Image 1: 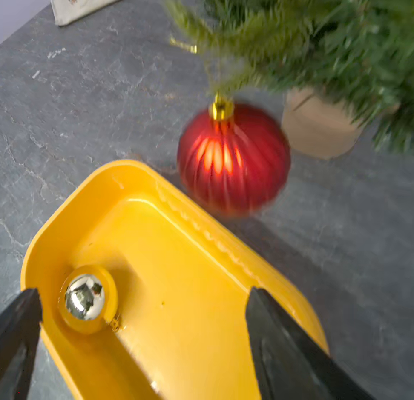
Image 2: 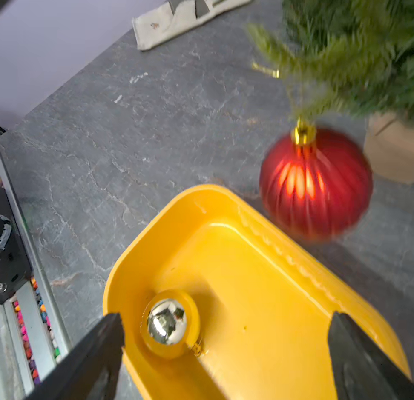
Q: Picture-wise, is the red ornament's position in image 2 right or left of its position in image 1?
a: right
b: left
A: a: right
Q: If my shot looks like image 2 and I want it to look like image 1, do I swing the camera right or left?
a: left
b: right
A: b: right
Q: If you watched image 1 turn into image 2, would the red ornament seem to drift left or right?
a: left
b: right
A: b: right
